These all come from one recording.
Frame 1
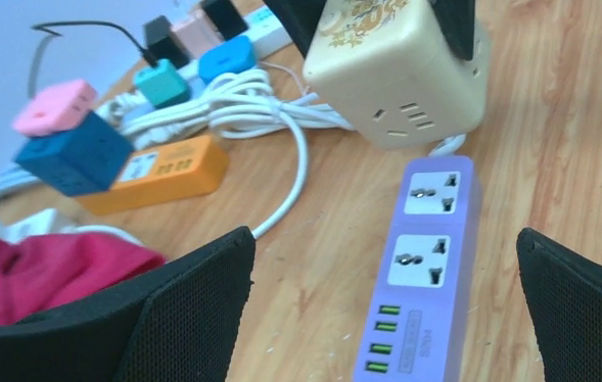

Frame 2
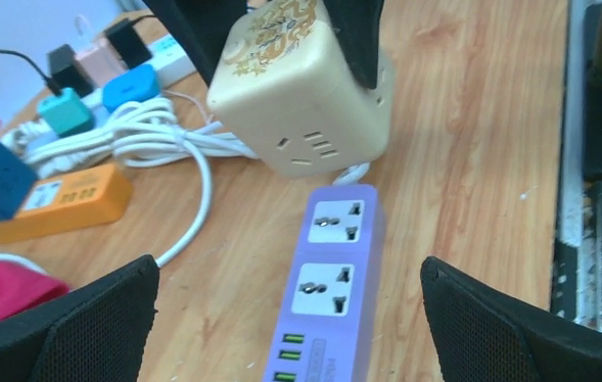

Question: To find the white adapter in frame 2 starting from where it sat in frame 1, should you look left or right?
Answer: left

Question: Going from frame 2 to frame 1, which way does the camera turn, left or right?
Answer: left

